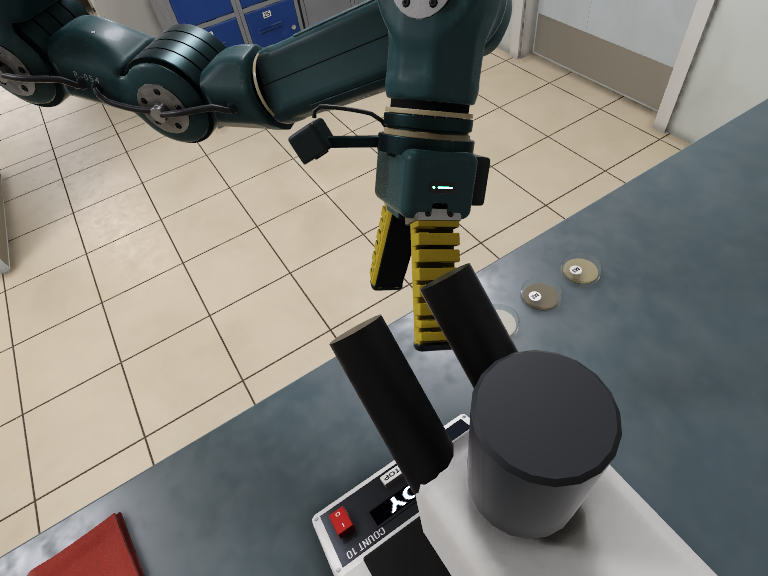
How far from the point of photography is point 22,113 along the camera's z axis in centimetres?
295.7

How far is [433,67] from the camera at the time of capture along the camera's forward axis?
1.009ft

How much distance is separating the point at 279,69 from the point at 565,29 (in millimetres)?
2504

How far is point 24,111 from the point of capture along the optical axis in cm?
297.0

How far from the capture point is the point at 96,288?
76.75 inches

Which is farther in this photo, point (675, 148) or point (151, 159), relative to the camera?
point (151, 159)

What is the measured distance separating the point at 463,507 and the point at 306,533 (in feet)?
1.303

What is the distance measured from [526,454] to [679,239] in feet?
2.320

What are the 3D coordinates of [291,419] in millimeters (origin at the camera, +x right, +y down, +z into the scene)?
(-113, 161, 597)

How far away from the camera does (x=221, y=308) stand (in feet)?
5.939

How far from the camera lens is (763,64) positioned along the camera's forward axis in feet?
5.649

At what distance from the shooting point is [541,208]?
1.952 m

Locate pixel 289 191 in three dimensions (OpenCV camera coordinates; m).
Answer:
(-0.426, -0.435, 2.198)

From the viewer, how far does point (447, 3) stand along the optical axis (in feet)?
0.958

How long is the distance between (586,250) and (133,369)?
154.9cm

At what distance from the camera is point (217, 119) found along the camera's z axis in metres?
0.473

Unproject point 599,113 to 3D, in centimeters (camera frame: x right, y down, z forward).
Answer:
(101.8, -82.4, 230.4)

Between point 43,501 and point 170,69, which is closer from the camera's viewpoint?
point 170,69

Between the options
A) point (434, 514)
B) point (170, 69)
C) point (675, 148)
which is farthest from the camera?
point (675, 148)

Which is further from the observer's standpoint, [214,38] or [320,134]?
[214,38]

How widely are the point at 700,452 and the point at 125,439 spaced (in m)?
1.547

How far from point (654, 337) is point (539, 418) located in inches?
22.21

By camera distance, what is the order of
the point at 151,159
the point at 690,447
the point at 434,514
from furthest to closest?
1. the point at 151,159
2. the point at 690,447
3. the point at 434,514
